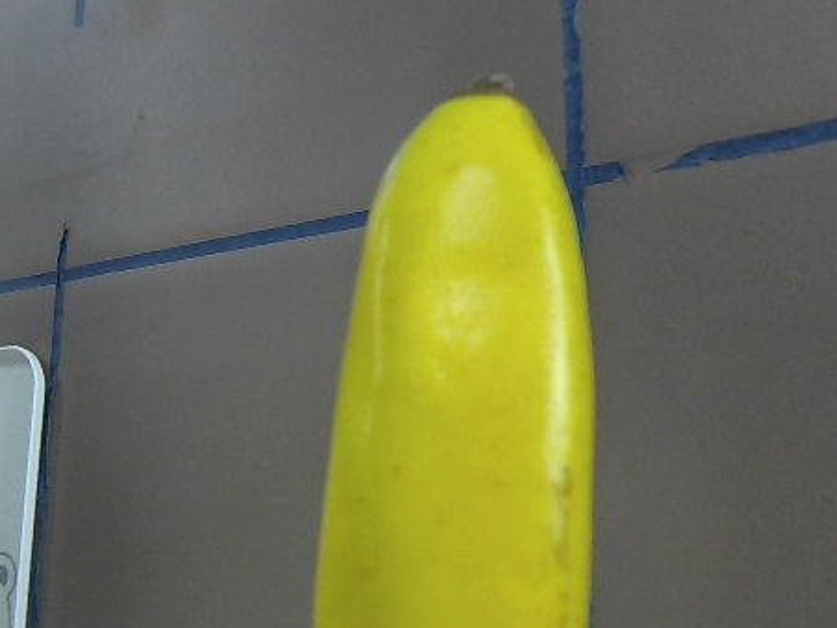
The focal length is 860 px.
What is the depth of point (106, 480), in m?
0.600
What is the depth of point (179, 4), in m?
0.627
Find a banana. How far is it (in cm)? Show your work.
Pixel: (453, 582)
Edges: (332, 458), (591, 468)
Span in the image = sqrt((591 - 332)**2 + (468 - 458)**2) = 259 px
Physical span ~ 3.8 cm
Depth = focal length * physical span / span in the image = 860 * 3.8 / 259 = 12.6 cm
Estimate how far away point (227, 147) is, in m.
0.582
